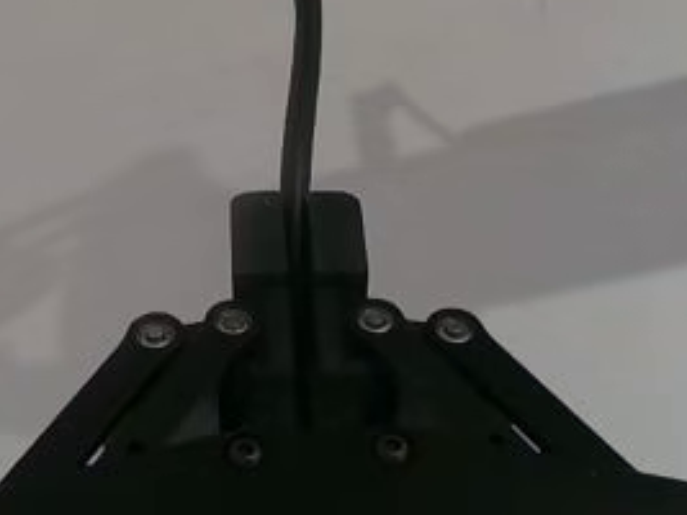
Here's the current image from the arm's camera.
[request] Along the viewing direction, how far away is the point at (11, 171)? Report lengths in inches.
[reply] 14.2 inches
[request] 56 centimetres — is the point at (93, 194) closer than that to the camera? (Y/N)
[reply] Y
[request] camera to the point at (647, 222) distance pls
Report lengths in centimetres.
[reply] 29.8 centimetres
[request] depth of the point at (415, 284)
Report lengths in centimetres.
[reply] 30.1 centimetres
